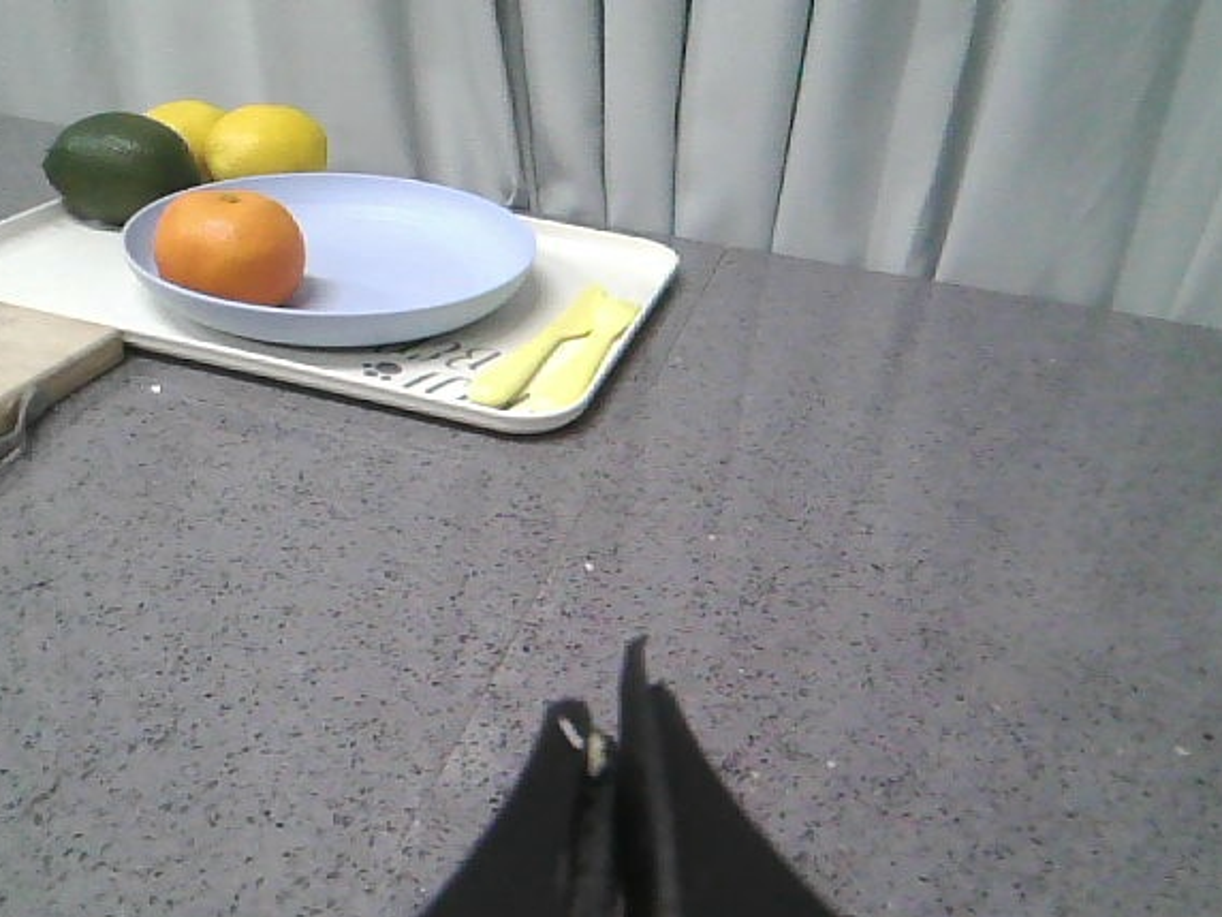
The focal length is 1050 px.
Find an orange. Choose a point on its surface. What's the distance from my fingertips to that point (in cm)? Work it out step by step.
Where the fingertips would meet: pixel (620, 777), depth ≈ 11.7 cm
Orange: pixel (227, 244), depth ≈ 51.7 cm
Forward = object depth − fingertip depth = 51.7 − 11.7 = 40.0 cm
Right of the fingertips ≈ -18.2 cm
Down from the fingertips ≈ -15.1 cm
Straight-line distance = √(forward² + right² + down²) = √(40.0² + (-18.2)² + (-15.1)²) = 46.5 cm
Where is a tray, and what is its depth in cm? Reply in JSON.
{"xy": [41, 261], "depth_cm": 60.0}
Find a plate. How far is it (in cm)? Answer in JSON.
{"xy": [413, 257], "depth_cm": 66.1}
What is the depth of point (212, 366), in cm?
51.9
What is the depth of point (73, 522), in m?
0.406
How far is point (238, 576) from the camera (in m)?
0.387
